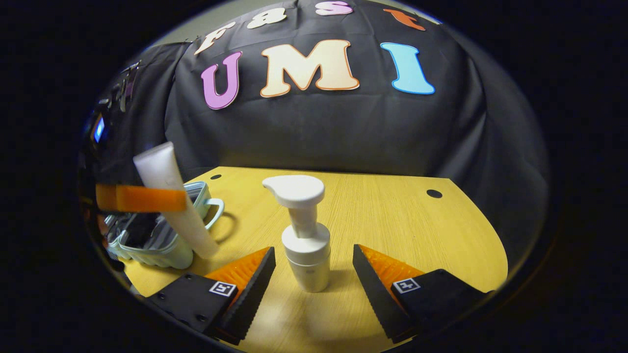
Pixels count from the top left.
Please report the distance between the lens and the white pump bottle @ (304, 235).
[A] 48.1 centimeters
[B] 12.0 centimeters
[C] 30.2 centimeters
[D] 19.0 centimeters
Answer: B
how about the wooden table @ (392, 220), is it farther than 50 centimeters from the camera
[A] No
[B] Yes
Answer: A
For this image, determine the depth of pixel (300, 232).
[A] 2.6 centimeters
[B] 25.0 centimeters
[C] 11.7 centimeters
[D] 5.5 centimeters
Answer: C
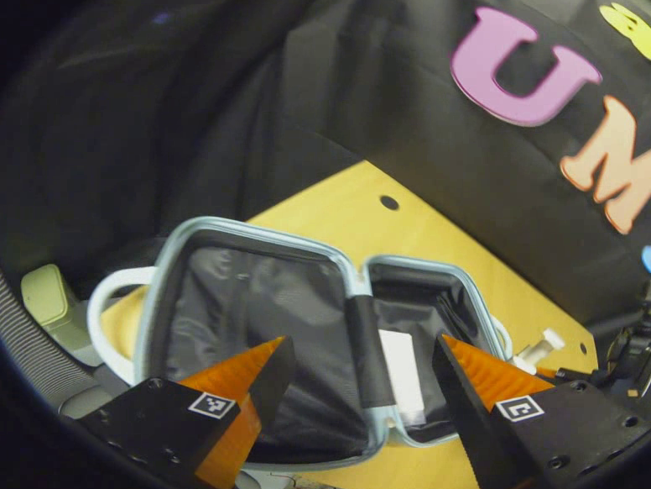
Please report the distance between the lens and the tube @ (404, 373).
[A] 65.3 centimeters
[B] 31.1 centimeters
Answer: B
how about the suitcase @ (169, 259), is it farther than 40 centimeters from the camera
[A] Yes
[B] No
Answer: B
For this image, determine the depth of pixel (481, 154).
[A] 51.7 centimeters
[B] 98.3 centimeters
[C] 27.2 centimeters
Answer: A
